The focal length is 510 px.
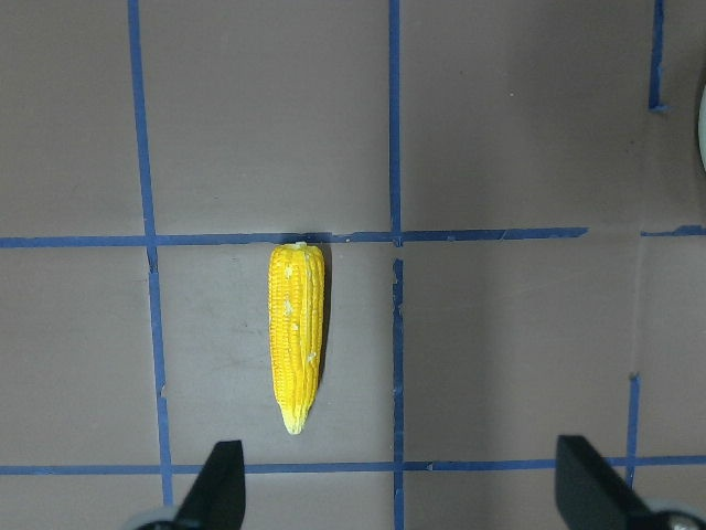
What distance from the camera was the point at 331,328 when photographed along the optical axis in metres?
0.510

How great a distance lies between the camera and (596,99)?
478 mm

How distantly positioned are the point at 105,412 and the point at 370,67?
43.1cm

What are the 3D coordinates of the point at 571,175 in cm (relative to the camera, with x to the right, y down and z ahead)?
(20.6, -8.8, 48.8)

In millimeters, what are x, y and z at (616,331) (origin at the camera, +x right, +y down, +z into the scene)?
(259, 64, 509)

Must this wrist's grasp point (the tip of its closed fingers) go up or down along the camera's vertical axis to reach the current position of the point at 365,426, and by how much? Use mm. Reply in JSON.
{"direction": "down", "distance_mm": 106}

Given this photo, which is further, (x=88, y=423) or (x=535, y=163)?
(x=88, y=423)

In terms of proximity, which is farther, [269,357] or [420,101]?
[269,357]

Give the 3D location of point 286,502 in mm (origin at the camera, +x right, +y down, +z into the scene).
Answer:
(-73, 247, 536)

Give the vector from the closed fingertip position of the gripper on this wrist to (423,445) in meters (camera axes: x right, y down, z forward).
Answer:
(0.057, 0.126, 0.366)

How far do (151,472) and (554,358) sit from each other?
42.9cm

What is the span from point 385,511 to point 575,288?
0.301 m

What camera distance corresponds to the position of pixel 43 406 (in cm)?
52.1

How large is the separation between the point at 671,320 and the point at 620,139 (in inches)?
7.35

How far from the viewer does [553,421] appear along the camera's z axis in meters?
0.523

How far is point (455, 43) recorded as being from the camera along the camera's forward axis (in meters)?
0.471

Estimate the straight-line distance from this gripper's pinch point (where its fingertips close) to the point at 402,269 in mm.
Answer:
347

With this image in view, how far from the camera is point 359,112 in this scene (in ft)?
1.575

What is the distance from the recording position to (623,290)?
1.652 feet

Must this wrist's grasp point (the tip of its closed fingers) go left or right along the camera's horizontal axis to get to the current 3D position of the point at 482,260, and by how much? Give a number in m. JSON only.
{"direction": "right", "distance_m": 0.111}

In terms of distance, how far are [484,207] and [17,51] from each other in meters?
0.462

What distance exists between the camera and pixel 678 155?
485 mm

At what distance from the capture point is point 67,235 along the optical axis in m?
0.497

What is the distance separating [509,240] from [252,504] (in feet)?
1.241

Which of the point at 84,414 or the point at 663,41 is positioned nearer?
the point at 663,41
